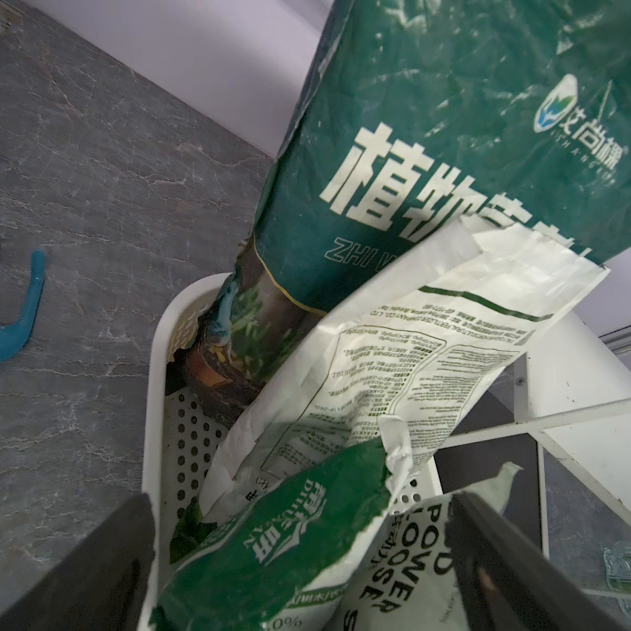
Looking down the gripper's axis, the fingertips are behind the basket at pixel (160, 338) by 140 mm.
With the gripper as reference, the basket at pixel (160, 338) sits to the left.
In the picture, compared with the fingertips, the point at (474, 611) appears lower.
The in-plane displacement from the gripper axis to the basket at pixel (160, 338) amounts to 91 mm left and 34 mm down.
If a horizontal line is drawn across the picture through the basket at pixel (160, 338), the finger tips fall below it.
